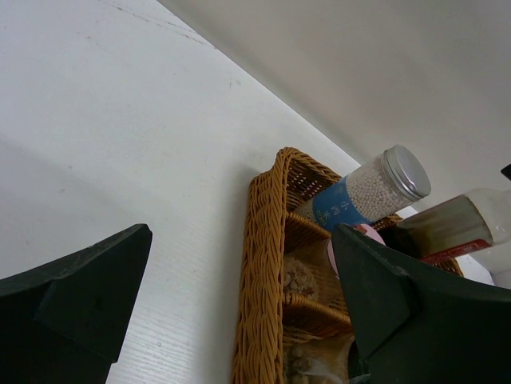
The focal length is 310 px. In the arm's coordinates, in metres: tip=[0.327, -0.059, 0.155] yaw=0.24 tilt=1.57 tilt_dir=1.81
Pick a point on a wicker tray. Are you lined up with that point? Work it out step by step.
Wicker tray: at (275, 320)
Spot straight below the gripper: (132, 311)
Error right in the image ≈ 0.089 m
Error up in the image ≈ -0.005 m
Image right, in the arm's axes = (cos(yaw), sin(yaw)) = (cos(0.24), sin(0.24)) = (0.971, 0.238)
Image up, in the arm's axes = (-sin(yaw), cos(yaw)) = (-0.238, 0.971)
Move = error right × image right + error up × image up = 0.089 × (0.971, 0.238) + (-0.005) × (-0.238, 0.971) = (0.088, 0.016) m
Goal = tip + move = (0.327, -0.059) + (0.088, 0.016) = (0.415, -0.043) m
Distance to move = √(0.088² + 0.016²) = 0.089 m
Lined up (within 0.02 m)? 0.089 ≥ 0.02, so no
